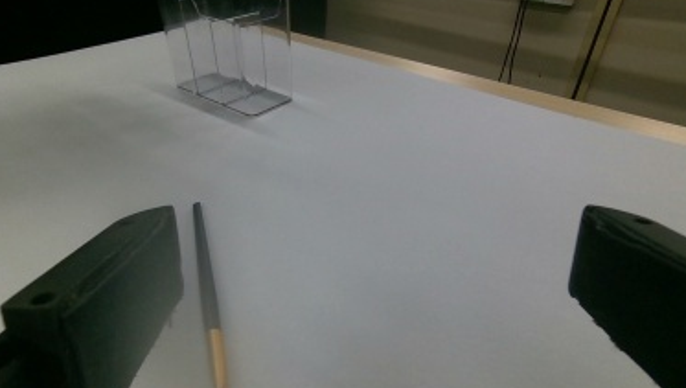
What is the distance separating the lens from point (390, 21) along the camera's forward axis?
1585mm

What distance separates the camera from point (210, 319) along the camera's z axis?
0.635 ft

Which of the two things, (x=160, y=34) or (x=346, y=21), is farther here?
(x=346, y=21)

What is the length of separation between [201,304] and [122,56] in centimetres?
45.5

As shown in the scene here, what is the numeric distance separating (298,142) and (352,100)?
0.333 feet

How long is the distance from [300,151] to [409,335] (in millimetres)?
184

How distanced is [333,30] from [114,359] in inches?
71.60

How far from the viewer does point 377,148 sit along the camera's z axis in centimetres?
33.5

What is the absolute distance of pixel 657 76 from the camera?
125.6 cm

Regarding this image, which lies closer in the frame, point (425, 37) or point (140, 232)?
point (140, 232)

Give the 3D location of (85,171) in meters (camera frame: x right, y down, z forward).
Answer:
(-0.195, -0.017, 0.298)

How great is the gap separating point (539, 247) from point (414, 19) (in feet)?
4.845

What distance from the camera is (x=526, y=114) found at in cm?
39.2

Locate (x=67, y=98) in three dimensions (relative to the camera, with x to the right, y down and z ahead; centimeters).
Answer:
(-28.6, -9.9, 40.6)

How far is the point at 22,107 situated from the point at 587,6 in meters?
1.485

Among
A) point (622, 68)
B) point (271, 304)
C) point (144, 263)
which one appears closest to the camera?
point (144, 263)

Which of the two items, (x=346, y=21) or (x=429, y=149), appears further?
(x=346, y=21)

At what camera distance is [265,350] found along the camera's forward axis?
0.183 m

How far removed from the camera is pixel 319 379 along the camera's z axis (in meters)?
0.172

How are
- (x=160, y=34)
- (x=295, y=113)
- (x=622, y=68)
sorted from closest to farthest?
(x=295, y=113)
(x=160, y=34)
(x=622, y=68)

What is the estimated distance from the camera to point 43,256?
0.745ft

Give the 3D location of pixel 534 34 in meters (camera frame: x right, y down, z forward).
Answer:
(0.653, -0.548, 1.366)

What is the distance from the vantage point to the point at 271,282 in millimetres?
215
